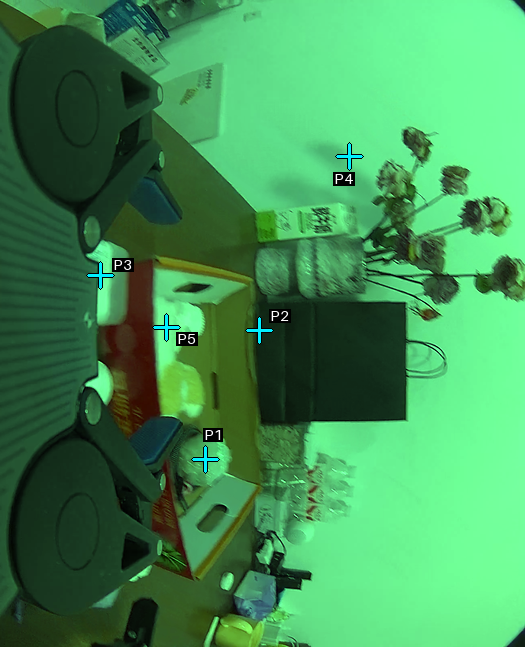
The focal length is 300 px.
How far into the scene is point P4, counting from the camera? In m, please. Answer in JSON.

{"estimate_m": 0.740}

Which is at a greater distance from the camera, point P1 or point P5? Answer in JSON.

{"estimate": "point P1"}

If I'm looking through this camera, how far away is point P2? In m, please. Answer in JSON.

{"estimate_m": 0.673}

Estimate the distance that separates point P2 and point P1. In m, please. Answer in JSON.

{"estimate_m": 0.373}

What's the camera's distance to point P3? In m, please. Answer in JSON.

{"estimate_m": 0.204}

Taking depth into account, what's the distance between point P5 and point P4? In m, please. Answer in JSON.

{"estimate_m": 0.753}

